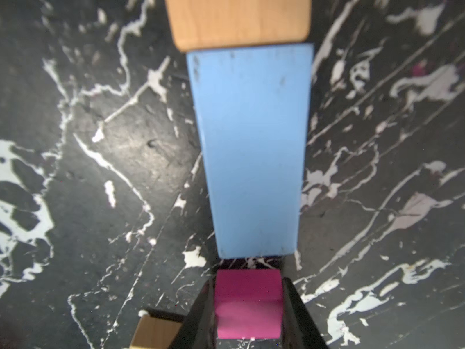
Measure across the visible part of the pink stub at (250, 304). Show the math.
True size ~ 2.8 cm
Endpoints: (214, 304), (282, 304)
Size in pixels = 282 - 214 = 68 px
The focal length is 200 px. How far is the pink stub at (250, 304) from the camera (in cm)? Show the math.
Distance from the camera = focal length * true size / size in pixels = 200 * 2.8 / 68 = 8.2 cm
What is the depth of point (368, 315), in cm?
12.0
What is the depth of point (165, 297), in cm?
10.3
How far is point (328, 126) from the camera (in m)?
0.066
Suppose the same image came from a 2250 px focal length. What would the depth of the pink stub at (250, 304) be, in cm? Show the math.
Distance from the camera = focal length * true size / size in pixels = 2250 * 2.8 / 68 = 92.6 cm
